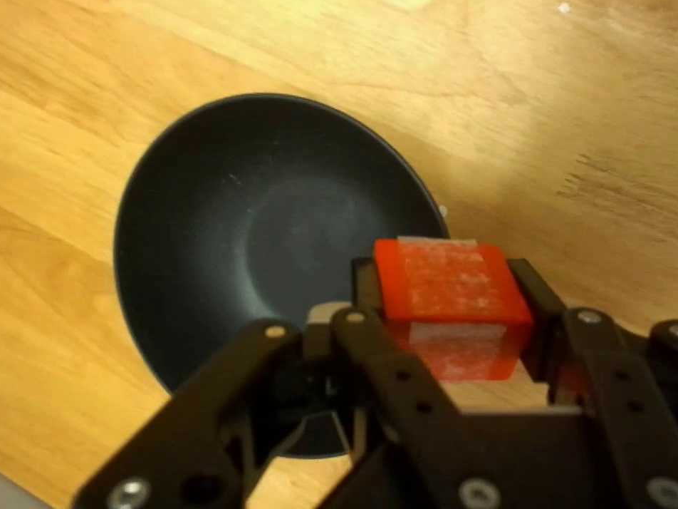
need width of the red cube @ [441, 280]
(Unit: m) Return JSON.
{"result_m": 0.041}
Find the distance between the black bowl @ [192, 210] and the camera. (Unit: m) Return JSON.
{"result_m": 0.289}
